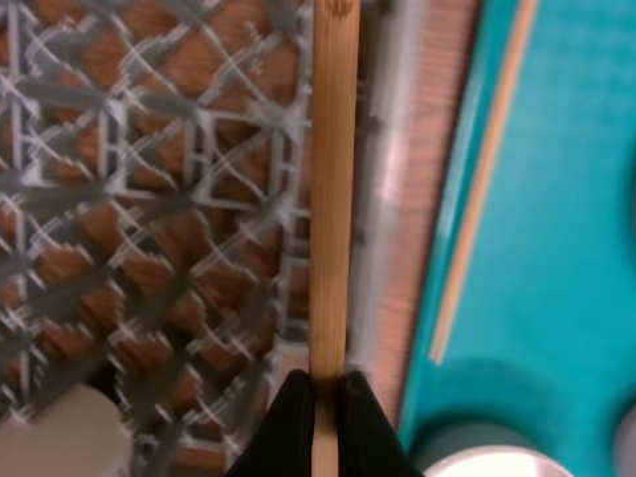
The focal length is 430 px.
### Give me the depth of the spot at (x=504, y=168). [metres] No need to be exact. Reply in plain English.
Depth: 0.26 m.

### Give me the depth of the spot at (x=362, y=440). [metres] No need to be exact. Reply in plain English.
Depth: 0.06 m.

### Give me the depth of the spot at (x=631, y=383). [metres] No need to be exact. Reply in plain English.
Depth: 0.29 m.

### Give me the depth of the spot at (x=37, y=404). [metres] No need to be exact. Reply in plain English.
Depth: 0.25 m.

